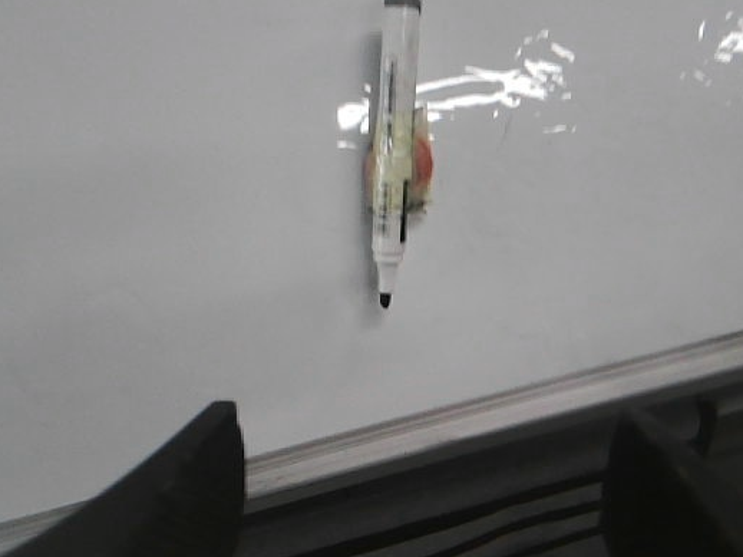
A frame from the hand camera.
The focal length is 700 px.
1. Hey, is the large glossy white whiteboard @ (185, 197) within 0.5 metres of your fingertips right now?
yes
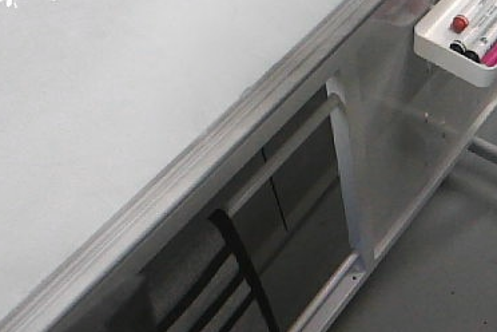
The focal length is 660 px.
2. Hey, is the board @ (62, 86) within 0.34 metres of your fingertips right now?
yes
